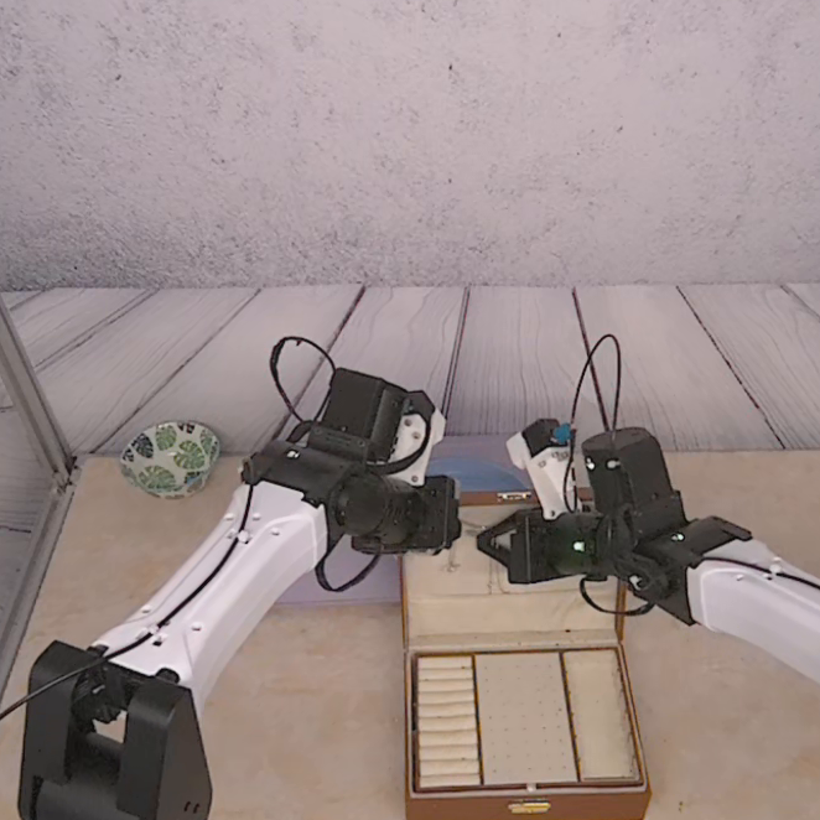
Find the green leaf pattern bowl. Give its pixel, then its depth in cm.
(169, 457), 121.8 cm
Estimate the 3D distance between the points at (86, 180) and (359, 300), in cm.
31.4
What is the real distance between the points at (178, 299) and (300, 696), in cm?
48.3
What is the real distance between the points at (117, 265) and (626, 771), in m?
0.776
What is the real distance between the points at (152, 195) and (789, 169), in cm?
66.9
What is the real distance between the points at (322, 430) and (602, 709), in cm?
42.5
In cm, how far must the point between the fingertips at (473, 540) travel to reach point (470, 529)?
1.2
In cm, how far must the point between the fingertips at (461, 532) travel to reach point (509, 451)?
9.5
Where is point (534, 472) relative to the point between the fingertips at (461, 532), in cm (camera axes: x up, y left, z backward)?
5.5, -6.7, 4.9
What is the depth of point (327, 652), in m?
1.048
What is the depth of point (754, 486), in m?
1.205
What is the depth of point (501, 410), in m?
1.215
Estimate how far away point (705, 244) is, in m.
1.036
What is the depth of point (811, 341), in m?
1.136
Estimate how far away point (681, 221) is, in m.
1.017
